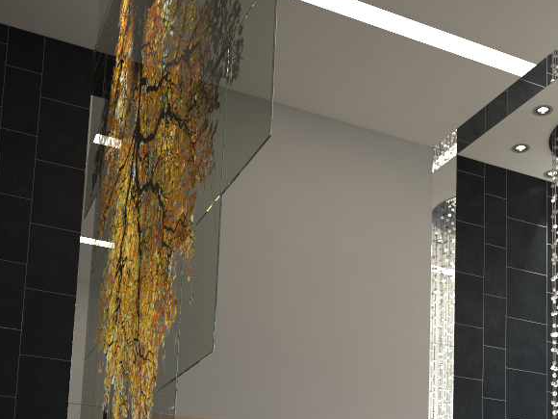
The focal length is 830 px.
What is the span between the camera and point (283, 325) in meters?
7.80

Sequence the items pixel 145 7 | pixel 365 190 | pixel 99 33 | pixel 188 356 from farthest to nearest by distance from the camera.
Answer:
pixel 365 190, pixel 99 33, pixel 145 7, pixel 188 356

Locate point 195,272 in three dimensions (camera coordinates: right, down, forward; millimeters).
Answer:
(-314, 230, 3214)

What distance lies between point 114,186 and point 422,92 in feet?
13.3

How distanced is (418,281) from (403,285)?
0.20 metres

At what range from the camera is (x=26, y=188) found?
24.0 feet

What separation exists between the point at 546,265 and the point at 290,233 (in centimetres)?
311

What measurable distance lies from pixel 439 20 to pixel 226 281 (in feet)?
9.06

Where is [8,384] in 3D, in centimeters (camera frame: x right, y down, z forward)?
(-218, 136, 663)

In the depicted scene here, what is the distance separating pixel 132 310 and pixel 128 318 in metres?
0.08

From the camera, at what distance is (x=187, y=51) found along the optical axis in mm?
3928

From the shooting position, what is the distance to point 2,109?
7509mm

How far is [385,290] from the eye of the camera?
839 centimetres

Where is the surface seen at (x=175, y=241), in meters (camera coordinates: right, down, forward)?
(-0.43, 0.13, 3.58)

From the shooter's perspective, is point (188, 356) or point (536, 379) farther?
point (536, 379)

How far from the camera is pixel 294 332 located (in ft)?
25.6

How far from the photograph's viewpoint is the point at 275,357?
7.64 meters

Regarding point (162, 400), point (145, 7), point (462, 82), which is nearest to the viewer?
point (162, 400)

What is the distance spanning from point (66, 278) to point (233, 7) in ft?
14.2

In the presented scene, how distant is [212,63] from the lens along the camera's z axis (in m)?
3.49

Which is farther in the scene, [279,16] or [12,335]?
[279,16]

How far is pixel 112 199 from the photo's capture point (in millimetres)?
5204

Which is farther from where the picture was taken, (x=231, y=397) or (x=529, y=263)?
(x=529, y=263)
